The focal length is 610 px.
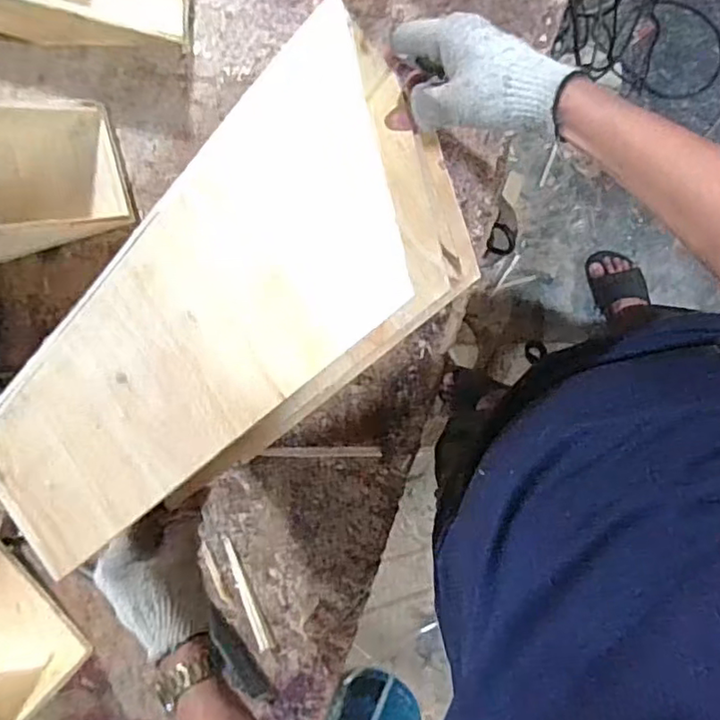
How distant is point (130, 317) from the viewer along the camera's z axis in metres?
0.421

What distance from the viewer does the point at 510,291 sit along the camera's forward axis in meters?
1.293

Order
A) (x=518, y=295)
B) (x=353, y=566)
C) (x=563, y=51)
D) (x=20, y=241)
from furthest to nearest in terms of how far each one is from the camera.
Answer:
1. (x=518, y=295)
2. (x=563, y=51)
3. (x=353, y=566)
4. (x=20, y=241)

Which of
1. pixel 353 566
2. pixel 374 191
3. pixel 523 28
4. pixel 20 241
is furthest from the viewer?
pixel 353 566

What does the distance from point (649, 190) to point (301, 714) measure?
679 mm

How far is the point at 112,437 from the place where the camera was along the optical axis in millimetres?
439

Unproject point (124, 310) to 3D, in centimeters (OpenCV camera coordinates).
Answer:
(-15.1, -3.5, 42.2)

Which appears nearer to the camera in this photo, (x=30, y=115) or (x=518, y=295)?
(x=30, y=115)

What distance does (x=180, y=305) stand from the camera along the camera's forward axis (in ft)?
1.342

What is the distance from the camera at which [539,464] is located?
37.0cm

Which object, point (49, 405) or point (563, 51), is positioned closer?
point (49, 405)

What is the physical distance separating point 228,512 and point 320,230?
45.1 centimetres

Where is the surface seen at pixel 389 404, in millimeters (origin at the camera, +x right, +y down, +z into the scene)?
(37, 45, 658)

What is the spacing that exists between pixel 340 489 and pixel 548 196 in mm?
847

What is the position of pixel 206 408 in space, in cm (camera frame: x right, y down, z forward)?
(-9.6, 3.0, 41.5)

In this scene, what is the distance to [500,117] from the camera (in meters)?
0.413

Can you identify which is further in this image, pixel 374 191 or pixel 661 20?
pixel 661 20

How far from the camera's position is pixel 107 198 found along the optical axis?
697 mm

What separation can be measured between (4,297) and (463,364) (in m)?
0.854

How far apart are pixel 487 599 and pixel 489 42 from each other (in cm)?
36.4

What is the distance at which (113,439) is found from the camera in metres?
0.438

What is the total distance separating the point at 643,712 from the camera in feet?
0.716

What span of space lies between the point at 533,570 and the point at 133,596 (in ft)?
1.138
